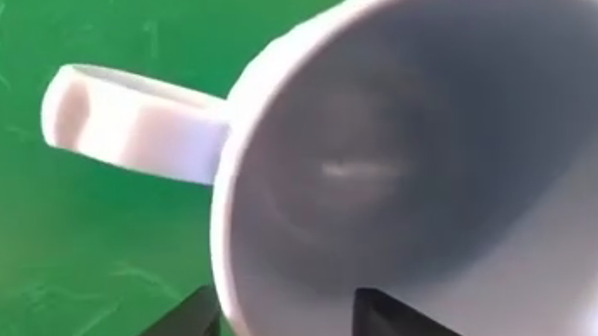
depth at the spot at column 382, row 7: 8.7 cm.
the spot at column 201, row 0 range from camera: 16.9 cm.
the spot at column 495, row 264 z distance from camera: 13.8 cm.
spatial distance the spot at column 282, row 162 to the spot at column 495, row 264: 6.0 cm.
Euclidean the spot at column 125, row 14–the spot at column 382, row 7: 10.4 cm.
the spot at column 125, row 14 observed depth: 16.6 cm.
